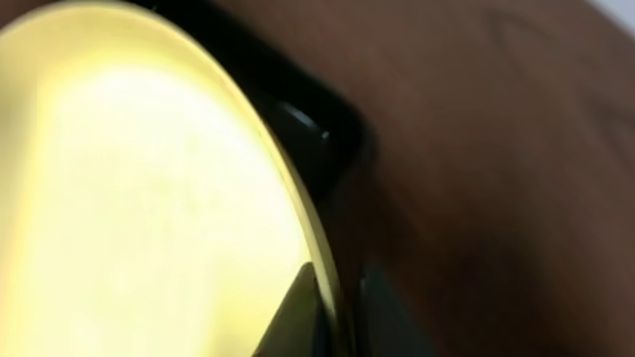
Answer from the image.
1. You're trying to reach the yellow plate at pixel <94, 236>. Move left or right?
left
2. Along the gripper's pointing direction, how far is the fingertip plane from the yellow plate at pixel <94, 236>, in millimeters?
35
